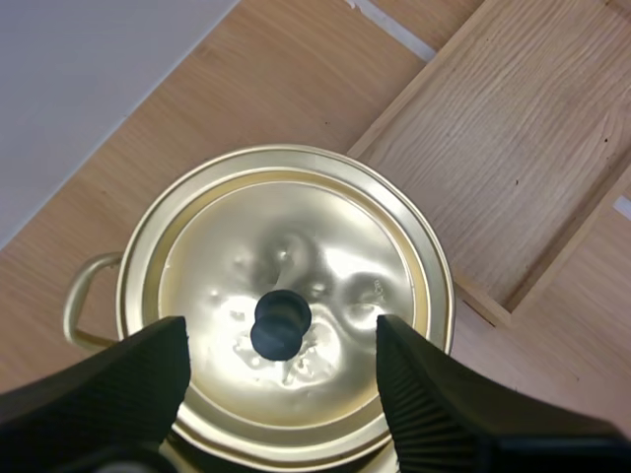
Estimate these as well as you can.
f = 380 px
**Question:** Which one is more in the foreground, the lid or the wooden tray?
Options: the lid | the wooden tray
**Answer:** the lid

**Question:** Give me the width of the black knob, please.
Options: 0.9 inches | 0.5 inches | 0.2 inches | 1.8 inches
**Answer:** 0.9 inches

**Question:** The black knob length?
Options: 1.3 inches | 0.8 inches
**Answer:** 1.3 inches

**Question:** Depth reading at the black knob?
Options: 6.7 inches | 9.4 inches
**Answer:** 6.7 inches

